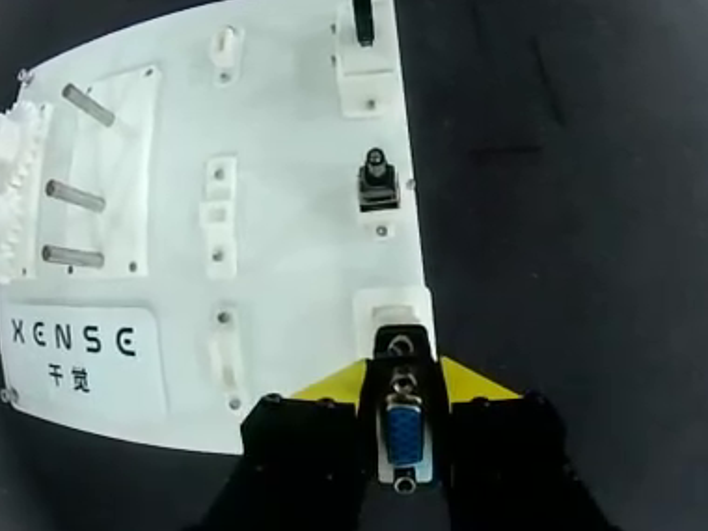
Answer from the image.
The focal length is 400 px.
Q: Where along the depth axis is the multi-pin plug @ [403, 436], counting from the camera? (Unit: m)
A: 0.094 meters
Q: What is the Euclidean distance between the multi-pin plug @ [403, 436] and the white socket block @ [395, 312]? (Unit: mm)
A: 56 millimeters
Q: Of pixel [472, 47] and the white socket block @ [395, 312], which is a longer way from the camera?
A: Pixel [472, 47]
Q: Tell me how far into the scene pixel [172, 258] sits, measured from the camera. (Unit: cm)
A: 18.6 centimeters
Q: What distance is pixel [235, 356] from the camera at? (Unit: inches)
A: 7.1 inches
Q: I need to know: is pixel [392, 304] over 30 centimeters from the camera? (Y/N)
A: N
